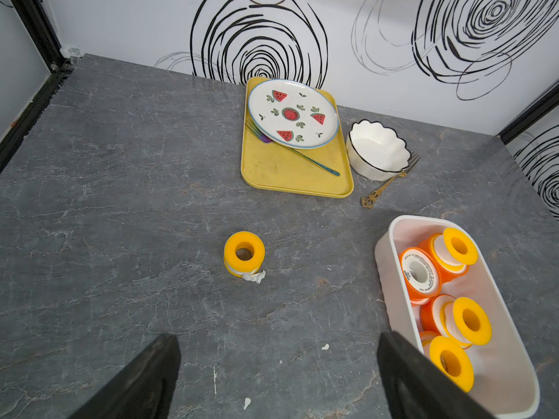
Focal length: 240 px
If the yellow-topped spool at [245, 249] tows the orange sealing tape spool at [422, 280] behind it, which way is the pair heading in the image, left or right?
Left
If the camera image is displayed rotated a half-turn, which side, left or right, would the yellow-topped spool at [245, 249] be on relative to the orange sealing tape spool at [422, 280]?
Right
